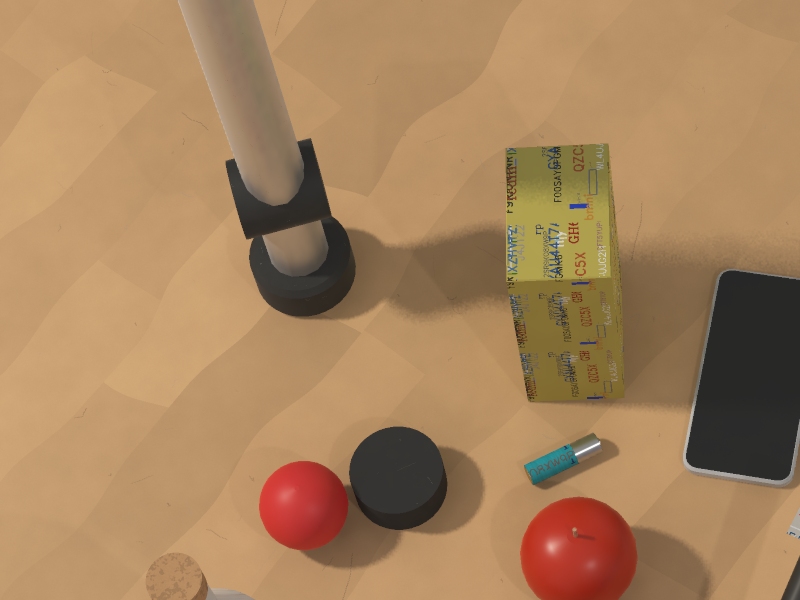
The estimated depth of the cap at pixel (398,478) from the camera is one hundred seventy-one centimetres.
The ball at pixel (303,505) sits one hundred sixty-eight centimetres from the camera.
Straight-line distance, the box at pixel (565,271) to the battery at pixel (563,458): seventeen centimetres.
